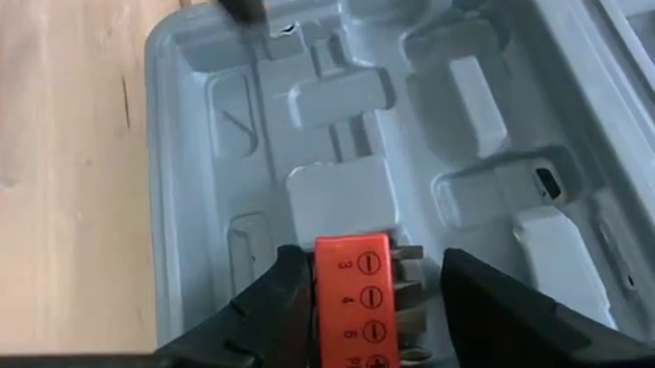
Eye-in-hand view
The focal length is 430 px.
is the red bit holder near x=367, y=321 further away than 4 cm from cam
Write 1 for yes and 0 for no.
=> 1
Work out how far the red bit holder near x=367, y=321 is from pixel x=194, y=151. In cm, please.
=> 7.4 cm
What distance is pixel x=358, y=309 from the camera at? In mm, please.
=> 97 mm
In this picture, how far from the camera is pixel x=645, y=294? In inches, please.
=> 4.0 in
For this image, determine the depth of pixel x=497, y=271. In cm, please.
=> 8.8 cm
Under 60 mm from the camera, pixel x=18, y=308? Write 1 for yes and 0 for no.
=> 0
